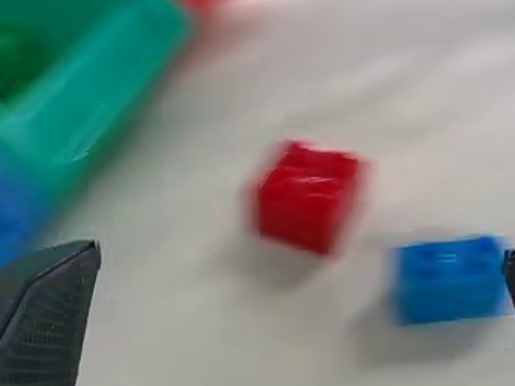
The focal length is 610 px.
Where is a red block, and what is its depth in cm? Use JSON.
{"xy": [306, 202], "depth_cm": 19.5}
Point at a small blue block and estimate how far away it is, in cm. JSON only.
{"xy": [448, 279], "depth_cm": 17.1}
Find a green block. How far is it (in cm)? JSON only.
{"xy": [48, 96], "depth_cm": 20.0}
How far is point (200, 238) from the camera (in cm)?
21.5
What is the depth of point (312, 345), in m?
0.182
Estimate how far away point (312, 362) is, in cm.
17.7
